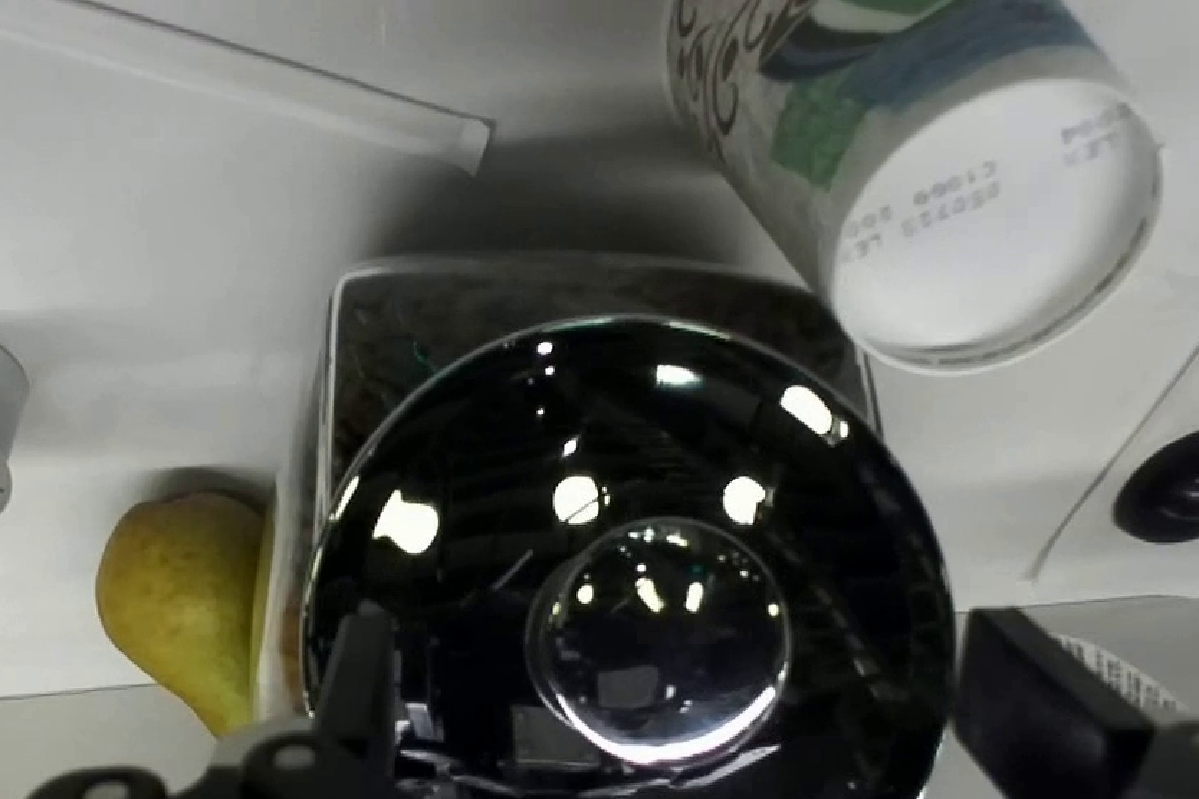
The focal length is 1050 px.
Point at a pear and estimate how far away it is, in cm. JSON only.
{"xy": [178, 565], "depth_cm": 33.9}
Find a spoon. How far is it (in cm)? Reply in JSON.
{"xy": [1182, 497], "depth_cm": 37.9}
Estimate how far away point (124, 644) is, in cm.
35.2
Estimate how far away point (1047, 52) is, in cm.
17.9
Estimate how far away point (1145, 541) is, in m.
0.40
